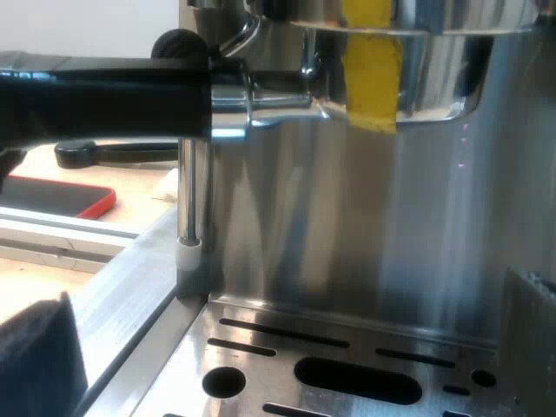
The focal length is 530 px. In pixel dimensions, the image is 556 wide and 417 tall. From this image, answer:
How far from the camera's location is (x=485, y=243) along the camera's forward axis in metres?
0.24

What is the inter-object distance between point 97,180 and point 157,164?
66mm

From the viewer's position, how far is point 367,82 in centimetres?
17.0

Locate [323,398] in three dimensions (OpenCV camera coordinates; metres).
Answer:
(0.016, 0.076, 0.225)

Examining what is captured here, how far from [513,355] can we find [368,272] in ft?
0.54

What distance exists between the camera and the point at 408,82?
16.5 centimetres

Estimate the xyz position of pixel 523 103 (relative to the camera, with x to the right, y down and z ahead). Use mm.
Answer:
(97, -46, 218)

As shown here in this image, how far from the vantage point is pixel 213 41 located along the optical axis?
231 mm

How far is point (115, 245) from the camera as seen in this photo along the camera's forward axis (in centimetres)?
39.7

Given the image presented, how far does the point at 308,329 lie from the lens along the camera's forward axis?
0.27 metres

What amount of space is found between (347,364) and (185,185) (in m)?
0.11

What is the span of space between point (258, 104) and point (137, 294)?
0.16 metres

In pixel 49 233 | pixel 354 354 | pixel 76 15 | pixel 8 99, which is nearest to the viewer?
pixel 8 99

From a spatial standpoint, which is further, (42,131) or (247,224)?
(247,224)

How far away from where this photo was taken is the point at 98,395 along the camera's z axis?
22.9 centimetres

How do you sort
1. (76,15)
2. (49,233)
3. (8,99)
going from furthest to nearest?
(76,15) → (49,233) → (8,99)

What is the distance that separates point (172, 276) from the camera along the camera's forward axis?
0.32 metres

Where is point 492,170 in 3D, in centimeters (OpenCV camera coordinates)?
(8.9, -2.0, 23.0)

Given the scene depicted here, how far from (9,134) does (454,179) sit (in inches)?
6.87

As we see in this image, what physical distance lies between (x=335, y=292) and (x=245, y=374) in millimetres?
64

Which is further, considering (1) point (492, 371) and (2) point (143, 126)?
(1) point (492, 371)

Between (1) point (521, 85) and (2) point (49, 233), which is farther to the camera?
(2) point (49, 233)

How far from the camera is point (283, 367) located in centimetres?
24.1
